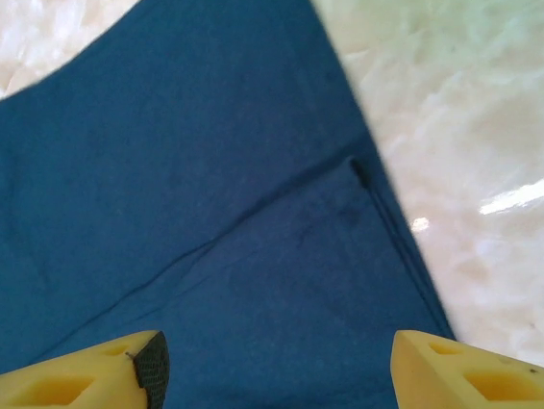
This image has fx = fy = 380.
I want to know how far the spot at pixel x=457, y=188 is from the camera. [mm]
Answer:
185mm
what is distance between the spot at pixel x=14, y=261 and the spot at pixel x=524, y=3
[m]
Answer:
0.380m
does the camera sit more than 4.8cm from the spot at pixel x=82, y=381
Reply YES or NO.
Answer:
YES
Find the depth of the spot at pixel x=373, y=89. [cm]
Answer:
20.1cm
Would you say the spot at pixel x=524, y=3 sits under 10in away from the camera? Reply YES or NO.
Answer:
YES
